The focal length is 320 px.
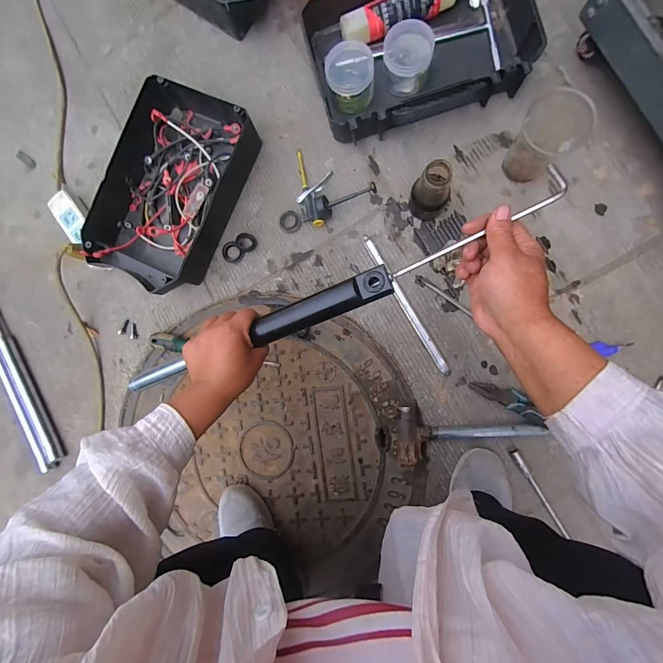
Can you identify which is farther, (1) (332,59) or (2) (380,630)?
(1) (332,59)

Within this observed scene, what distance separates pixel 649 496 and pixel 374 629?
21.4cm

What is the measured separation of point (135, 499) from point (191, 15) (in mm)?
915

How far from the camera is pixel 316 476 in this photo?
612 millimetres

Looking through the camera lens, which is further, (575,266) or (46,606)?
(575,266)

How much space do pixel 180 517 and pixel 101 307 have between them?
463 millimetres

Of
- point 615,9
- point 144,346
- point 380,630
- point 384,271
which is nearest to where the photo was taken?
point 380,630

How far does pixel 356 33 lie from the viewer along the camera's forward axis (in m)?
0.578

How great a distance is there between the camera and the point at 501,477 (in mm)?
531

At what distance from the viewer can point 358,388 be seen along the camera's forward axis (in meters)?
0.601

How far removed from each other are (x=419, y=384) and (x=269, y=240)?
396 mm

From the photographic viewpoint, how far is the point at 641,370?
21.45 inches

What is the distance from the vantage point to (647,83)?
46.3cm

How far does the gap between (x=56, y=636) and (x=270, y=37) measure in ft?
2.955

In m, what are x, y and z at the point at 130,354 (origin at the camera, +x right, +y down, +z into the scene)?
(-0.414, 0.048, 0.657)

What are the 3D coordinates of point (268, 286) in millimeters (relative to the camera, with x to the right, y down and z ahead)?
(-122, -88, 622)

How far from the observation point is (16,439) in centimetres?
68.3

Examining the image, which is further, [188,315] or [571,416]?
[188,315]

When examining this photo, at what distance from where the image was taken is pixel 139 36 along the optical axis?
0.691 meters

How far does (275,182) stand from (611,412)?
61.8 cm

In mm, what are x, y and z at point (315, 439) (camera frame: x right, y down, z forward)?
(-31, 207, 613)

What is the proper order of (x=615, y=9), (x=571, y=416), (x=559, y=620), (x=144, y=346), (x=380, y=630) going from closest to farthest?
(x=559, y=620) → (x=380, y=630) → (x=571, y=416) → (x=615, y=9) → (x=144, y=346)

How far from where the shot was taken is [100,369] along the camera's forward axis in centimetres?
66.7
